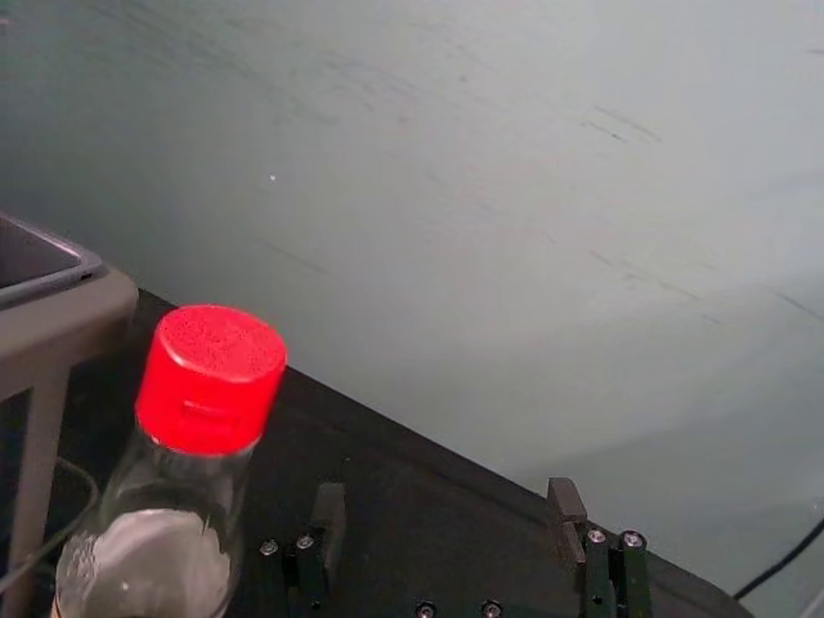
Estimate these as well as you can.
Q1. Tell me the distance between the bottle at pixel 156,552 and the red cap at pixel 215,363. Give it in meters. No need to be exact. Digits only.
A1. 0.06

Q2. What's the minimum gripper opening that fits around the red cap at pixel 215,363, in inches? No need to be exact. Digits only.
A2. 1

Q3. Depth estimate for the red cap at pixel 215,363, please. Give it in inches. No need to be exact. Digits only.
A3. 4

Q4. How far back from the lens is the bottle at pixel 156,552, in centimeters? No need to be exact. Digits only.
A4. 12

